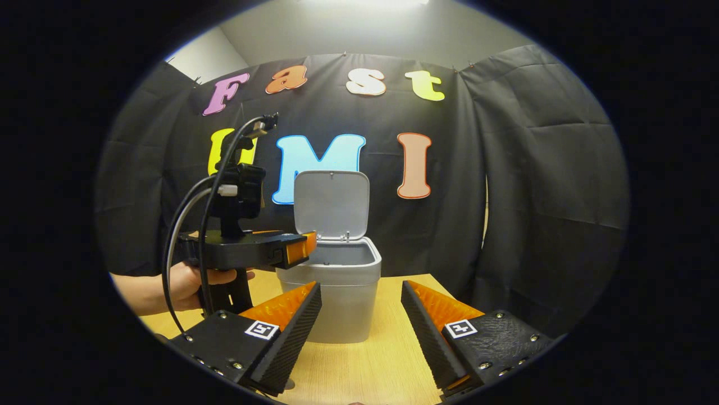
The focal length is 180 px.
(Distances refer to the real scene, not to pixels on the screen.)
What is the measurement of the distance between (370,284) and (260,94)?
989 millimetres

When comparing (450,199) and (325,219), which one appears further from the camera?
(450,199)

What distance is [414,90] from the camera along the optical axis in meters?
0.66

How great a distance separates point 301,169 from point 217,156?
1.500 ft

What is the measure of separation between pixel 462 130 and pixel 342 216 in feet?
2.37

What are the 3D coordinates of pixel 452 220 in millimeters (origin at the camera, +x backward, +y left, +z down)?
(-717, -400, 61)

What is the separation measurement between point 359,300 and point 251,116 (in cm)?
89.4

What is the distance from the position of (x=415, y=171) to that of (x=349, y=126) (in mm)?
337

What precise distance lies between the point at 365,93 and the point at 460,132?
48.6 cm

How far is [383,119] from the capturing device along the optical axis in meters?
0.65

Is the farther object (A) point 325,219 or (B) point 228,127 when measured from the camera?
(B) point 228,127

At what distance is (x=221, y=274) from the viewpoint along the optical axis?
0.14 metres

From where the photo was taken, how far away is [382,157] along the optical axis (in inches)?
25.93

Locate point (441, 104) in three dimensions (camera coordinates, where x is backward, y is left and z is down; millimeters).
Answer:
(-678, -390, -575)

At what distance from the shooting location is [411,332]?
1.161 ft

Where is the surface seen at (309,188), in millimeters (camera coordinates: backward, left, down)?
(-428, 129, -54)

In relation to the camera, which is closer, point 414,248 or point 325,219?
point 325,219

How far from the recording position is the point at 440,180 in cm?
71.2

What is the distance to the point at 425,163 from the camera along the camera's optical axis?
2.258 feet

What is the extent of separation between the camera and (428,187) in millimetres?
705

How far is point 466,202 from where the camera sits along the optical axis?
701mm
